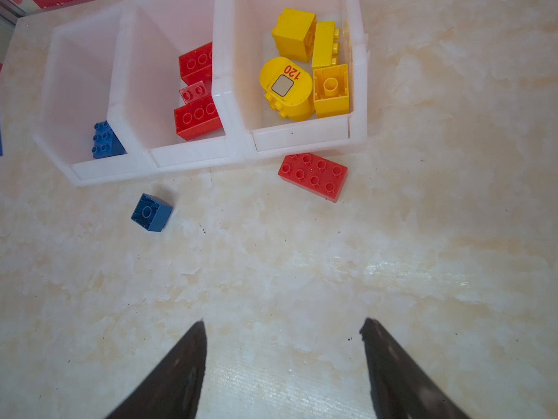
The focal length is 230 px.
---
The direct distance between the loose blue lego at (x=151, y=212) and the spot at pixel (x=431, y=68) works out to 13.3 inches.
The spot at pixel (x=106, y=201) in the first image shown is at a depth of 12.9 inches.
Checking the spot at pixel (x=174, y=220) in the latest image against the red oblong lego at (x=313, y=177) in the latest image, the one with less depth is the red oblong lego at (x=313, y=177) in the latest image.
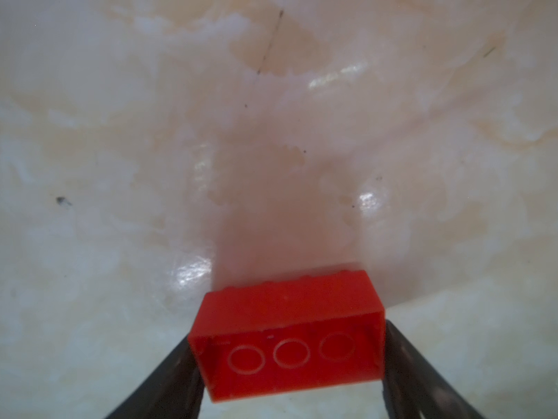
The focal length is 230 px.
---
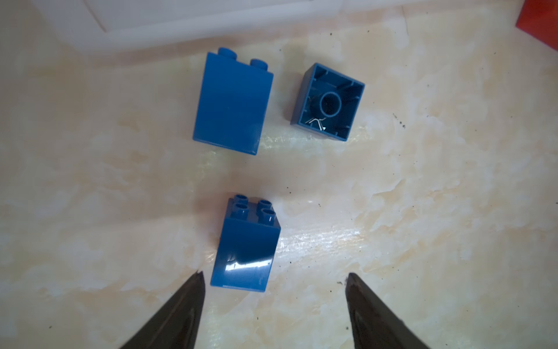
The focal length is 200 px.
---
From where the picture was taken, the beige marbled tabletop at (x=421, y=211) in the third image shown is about 6.2 inches away.
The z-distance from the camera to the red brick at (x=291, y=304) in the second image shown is 3.3 inches.
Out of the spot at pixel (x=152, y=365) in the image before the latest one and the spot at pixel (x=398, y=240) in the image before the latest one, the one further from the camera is the spot at pixel (x=152, y=365) in the image before the latest one.
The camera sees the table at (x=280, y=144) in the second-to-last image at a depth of 3.1 inches.
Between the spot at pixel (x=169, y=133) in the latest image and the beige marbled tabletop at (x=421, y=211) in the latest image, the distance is 7.6 inches.
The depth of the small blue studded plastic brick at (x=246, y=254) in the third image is 4.2 inches.
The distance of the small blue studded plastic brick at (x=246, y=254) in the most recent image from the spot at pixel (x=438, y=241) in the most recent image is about 6.5 inches.
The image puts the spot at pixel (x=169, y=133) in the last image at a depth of 4.6 inches.
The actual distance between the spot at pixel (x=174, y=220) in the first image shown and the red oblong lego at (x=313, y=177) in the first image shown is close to 7.1 inches.
